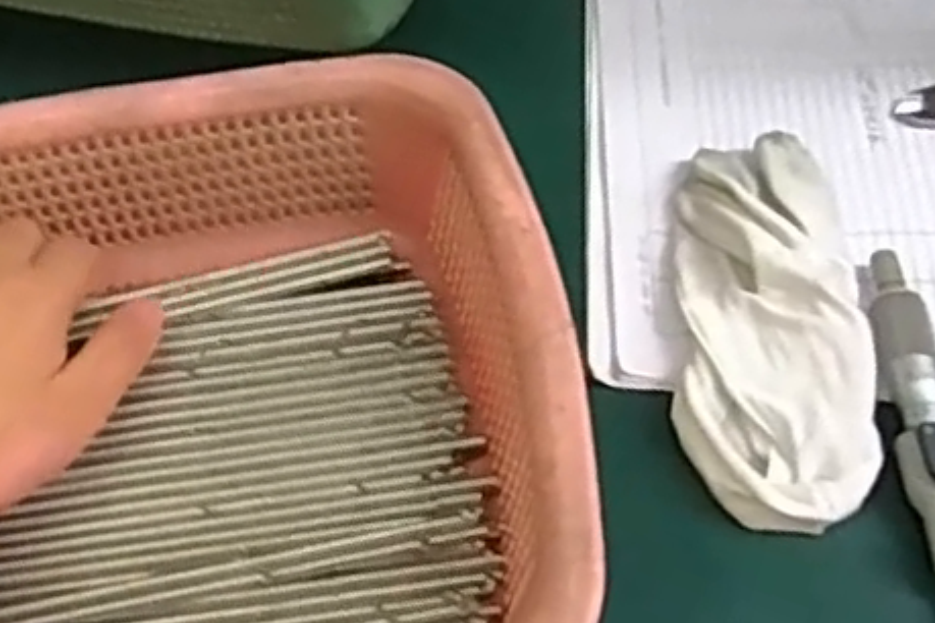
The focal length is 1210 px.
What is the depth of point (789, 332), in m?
0.40
